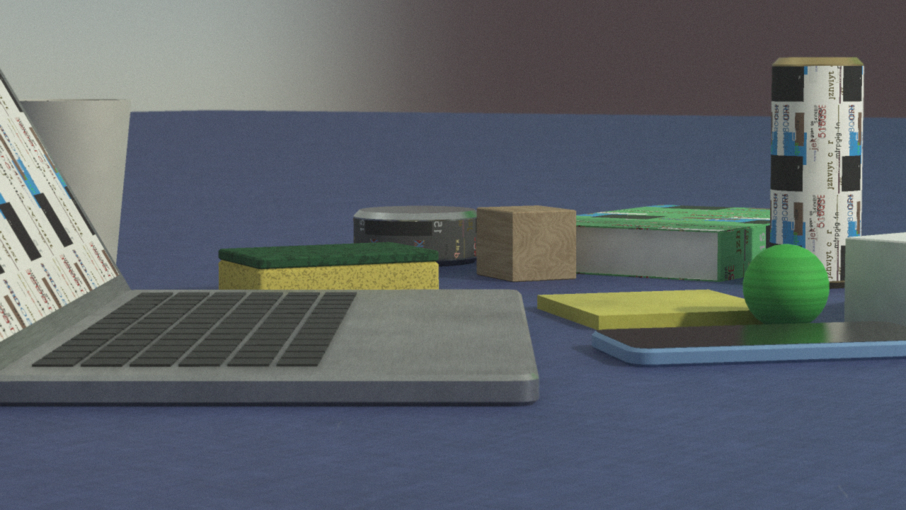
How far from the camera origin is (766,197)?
2061 mm

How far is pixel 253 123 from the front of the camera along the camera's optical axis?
530.3cm

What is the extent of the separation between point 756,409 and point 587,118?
507.4cm

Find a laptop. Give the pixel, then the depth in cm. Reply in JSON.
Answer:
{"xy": [224, 334], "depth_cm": 88.1}

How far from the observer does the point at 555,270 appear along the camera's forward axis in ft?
4.06

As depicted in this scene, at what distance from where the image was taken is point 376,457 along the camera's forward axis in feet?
2.19

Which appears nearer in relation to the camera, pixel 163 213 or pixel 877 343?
pixel 877 343

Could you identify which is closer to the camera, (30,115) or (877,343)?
(877,343)

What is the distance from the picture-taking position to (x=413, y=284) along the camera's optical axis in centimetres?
114.5

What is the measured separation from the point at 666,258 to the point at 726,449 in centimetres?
57.2

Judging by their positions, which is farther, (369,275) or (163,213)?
(163,213)

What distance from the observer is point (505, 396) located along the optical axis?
76.6cm

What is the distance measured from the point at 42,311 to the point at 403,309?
183mm

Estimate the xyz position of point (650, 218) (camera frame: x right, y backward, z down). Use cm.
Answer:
(12.9, -133.4, -2.4)

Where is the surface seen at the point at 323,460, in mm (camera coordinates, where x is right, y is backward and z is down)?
(-42, -661, 67)

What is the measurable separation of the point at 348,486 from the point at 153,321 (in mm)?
328

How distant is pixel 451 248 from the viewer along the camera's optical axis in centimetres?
132.9

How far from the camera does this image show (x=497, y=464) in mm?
655

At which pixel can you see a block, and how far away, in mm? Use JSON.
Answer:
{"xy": [526, 243], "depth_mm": 1229}
